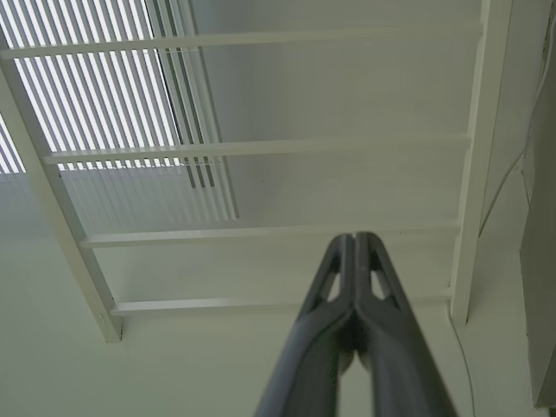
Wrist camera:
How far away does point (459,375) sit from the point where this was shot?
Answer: 93.6 cm.
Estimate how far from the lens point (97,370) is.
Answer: 111.1 cm.
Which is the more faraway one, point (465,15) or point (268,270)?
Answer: Point (268,270).
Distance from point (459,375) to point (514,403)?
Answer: 14.4 cm.
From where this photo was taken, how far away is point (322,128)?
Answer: 101.5 cm.
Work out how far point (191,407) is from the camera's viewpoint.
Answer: 104.2 cm.
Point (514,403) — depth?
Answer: 90.8 cm.
